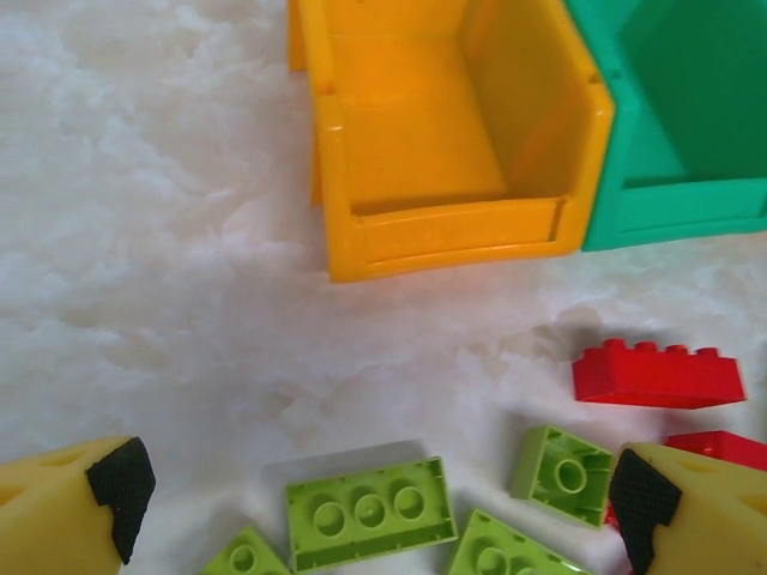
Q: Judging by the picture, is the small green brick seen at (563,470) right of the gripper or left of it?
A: right
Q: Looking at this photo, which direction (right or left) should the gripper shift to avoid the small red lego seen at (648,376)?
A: left
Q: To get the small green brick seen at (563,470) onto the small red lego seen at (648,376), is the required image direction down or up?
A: up
